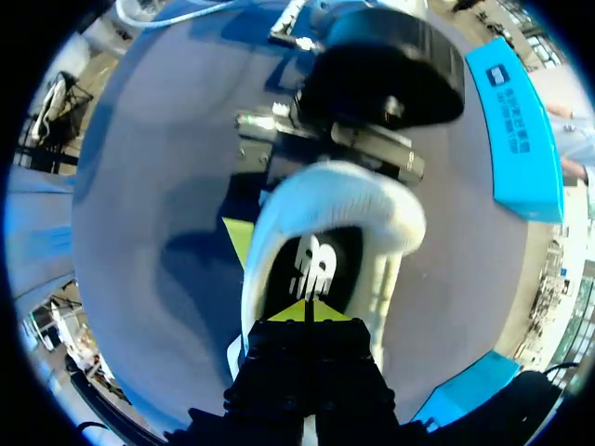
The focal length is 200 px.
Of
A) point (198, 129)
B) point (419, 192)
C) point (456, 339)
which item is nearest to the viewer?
point (198, 129)

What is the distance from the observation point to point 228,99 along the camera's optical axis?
14.2cm

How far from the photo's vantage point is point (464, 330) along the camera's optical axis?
0.786 feet

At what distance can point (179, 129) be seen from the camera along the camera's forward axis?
13.6cm

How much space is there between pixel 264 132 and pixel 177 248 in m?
0.126

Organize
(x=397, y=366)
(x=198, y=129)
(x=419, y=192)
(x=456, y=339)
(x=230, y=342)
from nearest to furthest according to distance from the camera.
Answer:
1. (x=198, y=129)
2. (x=230, y=342)
3. (x=419, y=192)
4. (x=397, y=366)
5. (x=456, y=339)

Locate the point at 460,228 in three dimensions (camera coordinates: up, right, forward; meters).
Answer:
(0.000, 0.203, 0.208)

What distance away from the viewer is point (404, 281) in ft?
0.634

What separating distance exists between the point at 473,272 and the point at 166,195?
410 millimetres

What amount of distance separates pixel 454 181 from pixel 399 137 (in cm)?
15.4

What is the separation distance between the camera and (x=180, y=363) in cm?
15.0

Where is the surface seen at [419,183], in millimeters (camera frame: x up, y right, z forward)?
(49, 120, 188)

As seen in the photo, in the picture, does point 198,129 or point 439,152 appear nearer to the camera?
point 198,129

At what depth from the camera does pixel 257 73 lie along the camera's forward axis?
0.474 feet

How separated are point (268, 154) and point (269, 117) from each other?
0.023 meters

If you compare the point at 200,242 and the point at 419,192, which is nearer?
the point at 200,242

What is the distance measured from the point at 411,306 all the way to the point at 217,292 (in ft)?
0.698

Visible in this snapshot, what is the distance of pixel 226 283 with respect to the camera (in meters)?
0.157

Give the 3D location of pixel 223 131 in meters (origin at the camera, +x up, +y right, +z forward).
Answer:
(0.086, -0.077, 0.145)

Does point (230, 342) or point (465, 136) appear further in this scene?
point (465, 136)

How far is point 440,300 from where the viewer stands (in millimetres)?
211

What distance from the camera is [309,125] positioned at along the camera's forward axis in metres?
0.106

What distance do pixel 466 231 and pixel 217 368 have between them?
1.189 feet
